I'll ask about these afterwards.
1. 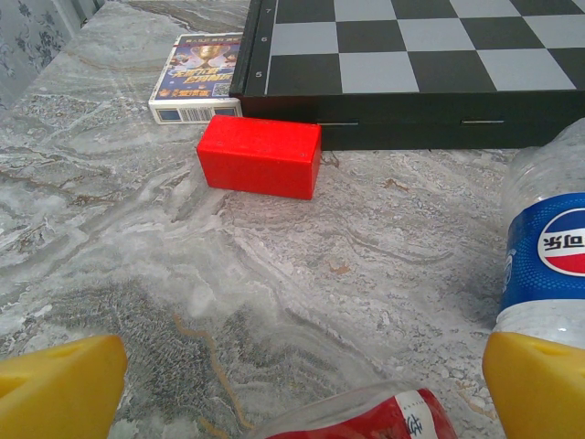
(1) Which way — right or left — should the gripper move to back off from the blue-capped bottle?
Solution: left
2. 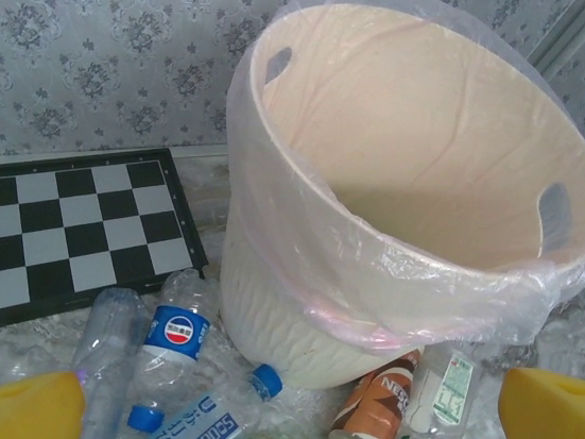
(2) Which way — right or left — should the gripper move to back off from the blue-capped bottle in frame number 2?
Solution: right
